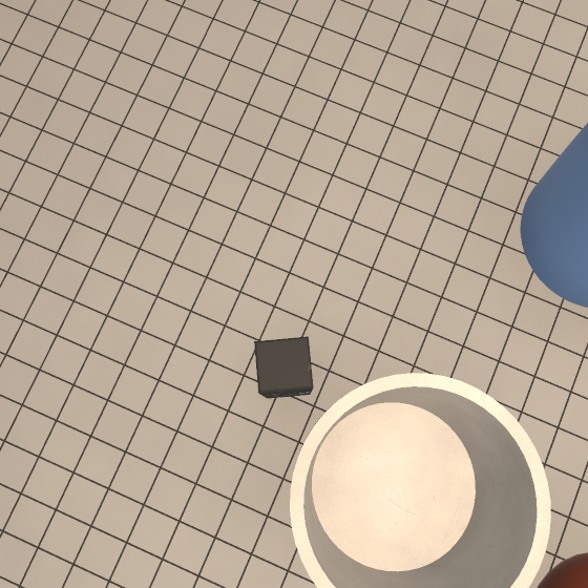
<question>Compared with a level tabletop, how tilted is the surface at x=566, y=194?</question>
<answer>88°</answer>
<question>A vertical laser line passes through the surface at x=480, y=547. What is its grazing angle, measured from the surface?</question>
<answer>5°</answer>
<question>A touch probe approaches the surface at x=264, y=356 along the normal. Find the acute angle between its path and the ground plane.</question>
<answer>90°</answer>
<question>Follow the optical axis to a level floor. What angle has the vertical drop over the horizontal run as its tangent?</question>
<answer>80°</answer>
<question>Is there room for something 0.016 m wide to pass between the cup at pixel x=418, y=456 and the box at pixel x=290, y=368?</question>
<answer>No</answer>
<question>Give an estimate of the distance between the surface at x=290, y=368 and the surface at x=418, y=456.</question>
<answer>0.099 m</answer>
